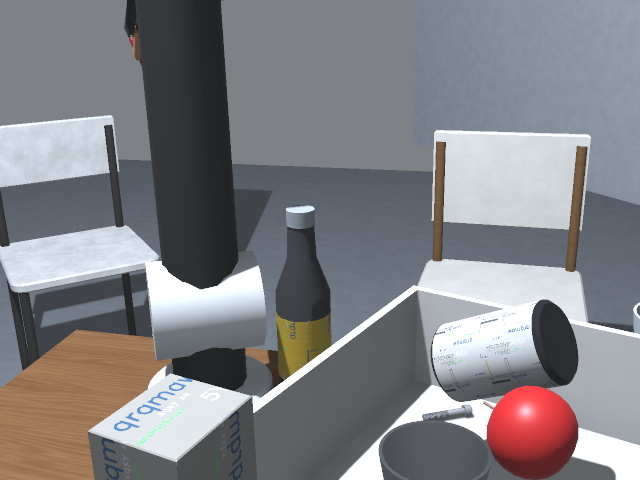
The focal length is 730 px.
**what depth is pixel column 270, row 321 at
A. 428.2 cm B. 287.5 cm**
B. 287.5 cm

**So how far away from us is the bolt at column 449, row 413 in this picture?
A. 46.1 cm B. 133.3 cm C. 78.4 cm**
C. 78.4 cm

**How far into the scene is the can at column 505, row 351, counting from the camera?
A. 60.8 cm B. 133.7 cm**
A. 60.8 cm

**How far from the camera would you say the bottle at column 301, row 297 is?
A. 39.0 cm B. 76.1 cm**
B. 76.1 cm

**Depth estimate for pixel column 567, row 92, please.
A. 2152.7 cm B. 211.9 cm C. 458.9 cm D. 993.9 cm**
C. 458.9 cm

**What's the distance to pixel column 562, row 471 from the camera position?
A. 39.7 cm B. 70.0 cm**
B. 70.0 cm

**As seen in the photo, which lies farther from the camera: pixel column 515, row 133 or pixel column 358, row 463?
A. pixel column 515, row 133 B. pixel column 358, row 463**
A. pixel column 515, row 133

